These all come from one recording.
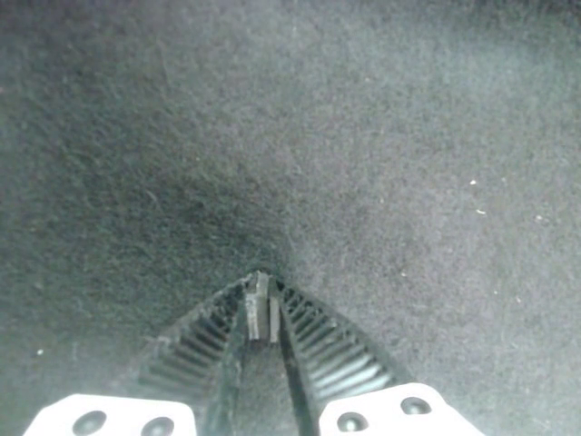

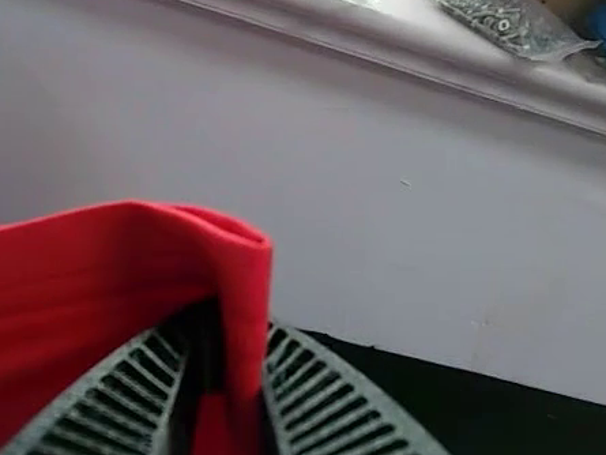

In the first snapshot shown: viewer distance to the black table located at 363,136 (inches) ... 5.6
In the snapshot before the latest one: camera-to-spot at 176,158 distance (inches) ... 5.1
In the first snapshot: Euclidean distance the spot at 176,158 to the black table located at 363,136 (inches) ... 2.5
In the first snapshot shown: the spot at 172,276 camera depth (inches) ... 5.2
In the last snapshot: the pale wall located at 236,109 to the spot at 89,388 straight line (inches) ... 12.3
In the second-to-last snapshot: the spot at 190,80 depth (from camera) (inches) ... 4.9
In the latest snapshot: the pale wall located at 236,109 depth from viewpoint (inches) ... 15.5
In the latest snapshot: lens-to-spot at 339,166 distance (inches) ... 16.3
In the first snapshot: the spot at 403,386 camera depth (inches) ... 3.2
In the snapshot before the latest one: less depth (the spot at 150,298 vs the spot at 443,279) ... spot at 150,298
